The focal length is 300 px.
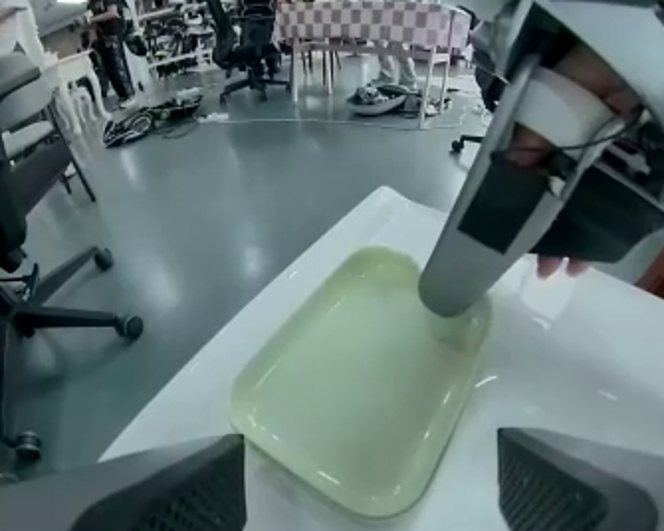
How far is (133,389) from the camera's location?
23.18 inches

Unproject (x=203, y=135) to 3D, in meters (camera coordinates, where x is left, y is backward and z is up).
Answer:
(0.840, -1.813, 0.839)

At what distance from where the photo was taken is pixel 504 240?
0.315ft

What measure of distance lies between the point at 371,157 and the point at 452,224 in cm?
141.0

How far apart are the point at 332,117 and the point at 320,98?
0.575 metres

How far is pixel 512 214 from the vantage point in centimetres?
9.1

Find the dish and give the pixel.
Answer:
(357,393)

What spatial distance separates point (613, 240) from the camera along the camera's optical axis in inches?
3.86

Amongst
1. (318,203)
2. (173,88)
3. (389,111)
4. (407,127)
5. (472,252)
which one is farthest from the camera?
(173,88)

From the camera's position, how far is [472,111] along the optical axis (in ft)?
6.571

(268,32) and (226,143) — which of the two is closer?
(226,143)

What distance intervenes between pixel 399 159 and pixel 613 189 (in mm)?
1411

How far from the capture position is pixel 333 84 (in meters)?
2.702

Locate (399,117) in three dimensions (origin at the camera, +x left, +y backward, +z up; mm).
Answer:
(-438, -1883, 1007)

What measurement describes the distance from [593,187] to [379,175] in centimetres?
123.8

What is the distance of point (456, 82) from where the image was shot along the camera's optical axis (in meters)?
2.717

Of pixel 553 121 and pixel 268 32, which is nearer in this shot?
pixel 553 121

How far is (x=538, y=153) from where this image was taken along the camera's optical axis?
3.13 inches
